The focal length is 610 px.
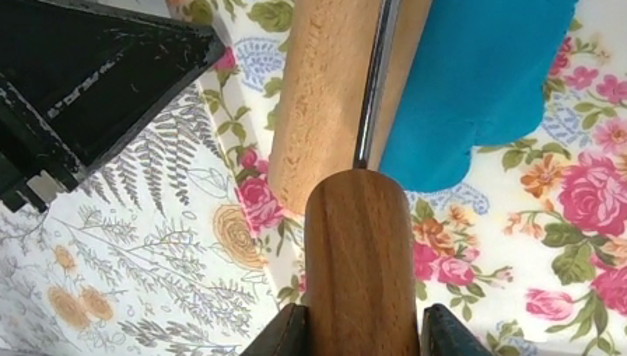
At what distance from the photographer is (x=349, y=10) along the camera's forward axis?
0.175 meters

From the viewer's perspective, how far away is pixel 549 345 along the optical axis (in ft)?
0.815

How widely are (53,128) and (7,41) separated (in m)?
0.030

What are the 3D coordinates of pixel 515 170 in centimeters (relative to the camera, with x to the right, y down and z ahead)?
(7.5, -0.3, 22.0)

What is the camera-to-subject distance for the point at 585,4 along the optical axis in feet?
0.605

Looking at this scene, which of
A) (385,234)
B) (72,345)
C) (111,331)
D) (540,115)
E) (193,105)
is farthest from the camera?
(72,345)

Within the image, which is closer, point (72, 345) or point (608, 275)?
point (608, 275)

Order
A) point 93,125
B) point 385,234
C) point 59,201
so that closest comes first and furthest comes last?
1. point 385,234
2. point 93,125
3. point 59,201

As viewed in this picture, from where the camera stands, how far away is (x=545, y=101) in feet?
0.668

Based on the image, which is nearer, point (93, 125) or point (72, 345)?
point (93, 125)

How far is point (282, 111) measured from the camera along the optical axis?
8.26 inches

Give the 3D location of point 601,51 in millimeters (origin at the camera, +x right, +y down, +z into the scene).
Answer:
(91, -40, 187)

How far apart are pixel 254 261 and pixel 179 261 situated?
59 millimetres

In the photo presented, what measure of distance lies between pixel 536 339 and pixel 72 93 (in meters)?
0.207

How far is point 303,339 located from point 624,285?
0.151 m

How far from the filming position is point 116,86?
0.232 meters

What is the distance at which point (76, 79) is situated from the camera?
223 millimetres

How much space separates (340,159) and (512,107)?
63 mm

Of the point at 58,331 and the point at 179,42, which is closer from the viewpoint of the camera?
the point at 179,42

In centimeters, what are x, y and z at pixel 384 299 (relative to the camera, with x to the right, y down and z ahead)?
(1.6, 2.6, 12.9)

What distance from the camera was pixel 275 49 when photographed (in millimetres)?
256

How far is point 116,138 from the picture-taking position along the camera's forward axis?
229 millimetres

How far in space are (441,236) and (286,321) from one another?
13.9 cm
